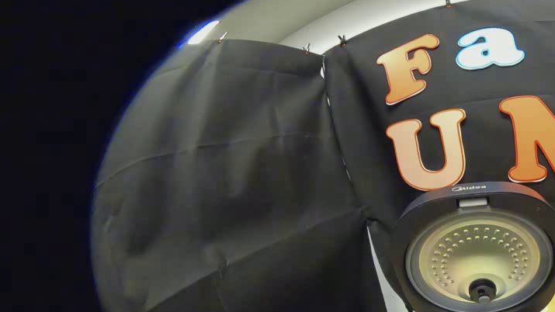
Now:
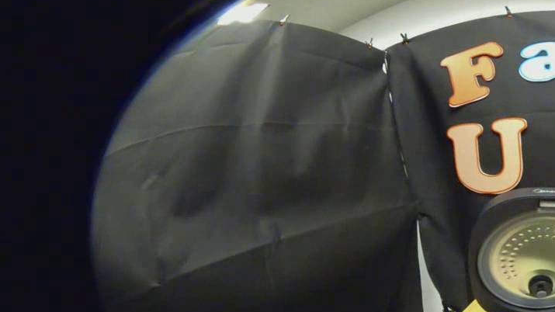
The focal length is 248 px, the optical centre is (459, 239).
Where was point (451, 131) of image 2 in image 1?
[390, 130]
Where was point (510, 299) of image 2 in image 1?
[452, 306]
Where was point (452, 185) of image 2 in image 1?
[397, 186]
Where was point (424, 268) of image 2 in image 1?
[381, 274]
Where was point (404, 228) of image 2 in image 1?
[354, 235]
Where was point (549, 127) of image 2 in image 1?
[489, 115]
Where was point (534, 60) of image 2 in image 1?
[471, 48]
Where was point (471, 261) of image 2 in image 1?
[399, 272]
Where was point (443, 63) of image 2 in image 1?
[379, 61]
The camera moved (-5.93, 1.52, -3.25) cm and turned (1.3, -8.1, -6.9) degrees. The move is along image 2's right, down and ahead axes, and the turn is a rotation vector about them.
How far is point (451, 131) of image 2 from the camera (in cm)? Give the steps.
In image 1: (390, 130)
Lens distortion: too large to triangulate
Depth: about 96.2 cm
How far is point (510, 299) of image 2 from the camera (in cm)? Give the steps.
In image 1: (452, 306)
Lens distortion: too large to triangulate
Depth: about 41.2 cm
